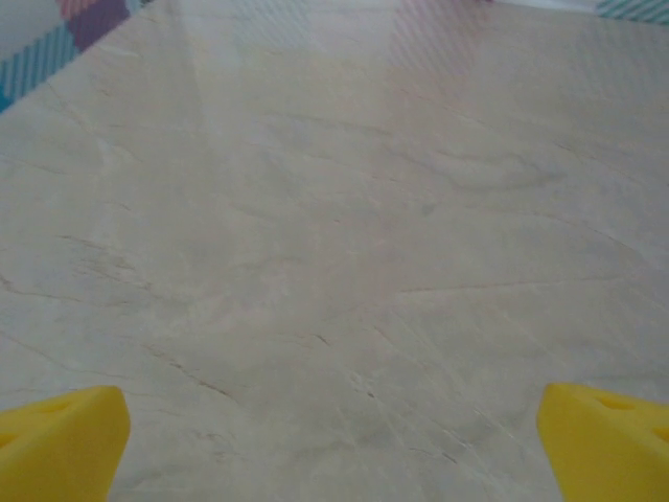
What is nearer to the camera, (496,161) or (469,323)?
(469,323)

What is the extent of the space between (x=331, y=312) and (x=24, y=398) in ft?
0.374

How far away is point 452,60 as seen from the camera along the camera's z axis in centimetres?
30.1

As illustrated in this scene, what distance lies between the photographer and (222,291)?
0.564 ft

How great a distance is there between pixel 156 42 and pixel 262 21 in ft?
0.281

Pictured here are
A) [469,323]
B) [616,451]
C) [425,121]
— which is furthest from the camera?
[425,121]

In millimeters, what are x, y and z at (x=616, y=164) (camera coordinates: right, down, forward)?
(164, -50, 232)

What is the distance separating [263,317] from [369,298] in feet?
0.145

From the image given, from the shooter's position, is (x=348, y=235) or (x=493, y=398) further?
(x=348, y=235)

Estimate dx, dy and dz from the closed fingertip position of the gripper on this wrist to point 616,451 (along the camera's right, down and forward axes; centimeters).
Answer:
(4.8, -0.1, -2.3)

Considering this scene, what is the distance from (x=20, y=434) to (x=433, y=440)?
0.383 ft

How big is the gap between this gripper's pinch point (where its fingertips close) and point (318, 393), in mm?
56

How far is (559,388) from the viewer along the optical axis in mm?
86

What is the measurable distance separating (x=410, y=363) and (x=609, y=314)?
0.296 feet

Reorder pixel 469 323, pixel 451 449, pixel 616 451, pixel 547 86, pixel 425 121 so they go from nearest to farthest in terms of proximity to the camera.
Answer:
pixel 616 451
pixel 451 449
pixel 469 323
pixel 425 121
pixel 547 86

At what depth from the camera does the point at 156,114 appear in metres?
0.247

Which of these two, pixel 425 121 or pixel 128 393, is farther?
pixel 425 121

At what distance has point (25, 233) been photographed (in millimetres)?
188

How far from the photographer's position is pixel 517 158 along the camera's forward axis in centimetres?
23.2

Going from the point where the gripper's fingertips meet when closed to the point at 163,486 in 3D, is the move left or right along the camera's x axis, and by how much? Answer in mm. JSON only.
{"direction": "left", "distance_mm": 53}

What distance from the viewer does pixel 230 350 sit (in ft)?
0.511

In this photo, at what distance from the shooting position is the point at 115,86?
26.6 centimetres

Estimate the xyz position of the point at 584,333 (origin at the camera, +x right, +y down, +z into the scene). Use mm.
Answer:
(104, 33, 165)

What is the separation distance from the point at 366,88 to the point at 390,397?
0.671ft

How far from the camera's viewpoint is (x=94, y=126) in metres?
0.239

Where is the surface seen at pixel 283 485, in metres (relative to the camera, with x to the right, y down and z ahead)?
(-0.014, 0.074, 0.129)

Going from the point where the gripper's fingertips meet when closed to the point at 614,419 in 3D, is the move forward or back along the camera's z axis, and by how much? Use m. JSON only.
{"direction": "back", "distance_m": 0.022}
